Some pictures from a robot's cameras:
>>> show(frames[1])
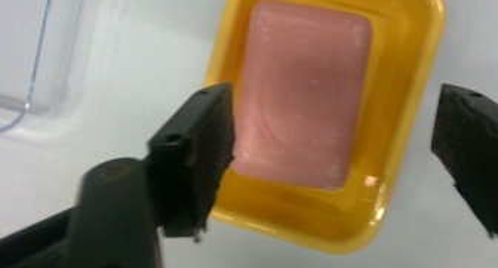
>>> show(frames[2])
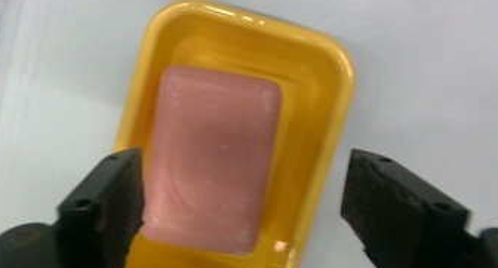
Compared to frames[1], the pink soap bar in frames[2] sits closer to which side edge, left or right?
left
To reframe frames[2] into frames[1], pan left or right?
left
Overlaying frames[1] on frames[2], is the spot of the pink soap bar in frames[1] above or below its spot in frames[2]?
above
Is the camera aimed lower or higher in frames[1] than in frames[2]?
lower
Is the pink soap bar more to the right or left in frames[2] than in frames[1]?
left
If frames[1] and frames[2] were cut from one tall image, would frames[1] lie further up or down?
down
